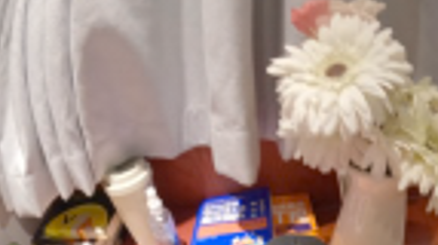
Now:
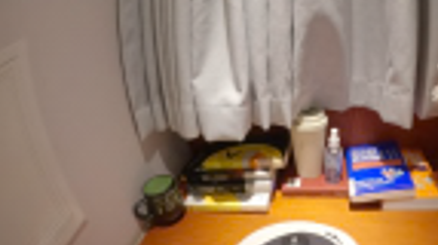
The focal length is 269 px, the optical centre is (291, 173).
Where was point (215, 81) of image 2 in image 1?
[11, 144]
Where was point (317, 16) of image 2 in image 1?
[95, 31]
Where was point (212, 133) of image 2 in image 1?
[18, 207]
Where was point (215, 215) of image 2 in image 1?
out of view
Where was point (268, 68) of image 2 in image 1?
[50, 119]
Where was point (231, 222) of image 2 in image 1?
out of view
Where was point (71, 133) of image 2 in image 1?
out of view
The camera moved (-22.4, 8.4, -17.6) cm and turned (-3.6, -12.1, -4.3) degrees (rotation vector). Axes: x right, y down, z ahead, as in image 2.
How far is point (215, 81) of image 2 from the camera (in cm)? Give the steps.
Match in image 1: (11, 144)
Lens distortion: too large to triangulate
Estimated depth: about 46.8 cm
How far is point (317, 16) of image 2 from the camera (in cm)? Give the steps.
Match in image 1: (95, 31)
Lens distortion: too large to triangulate
Estimated depth: about 43.5 cm
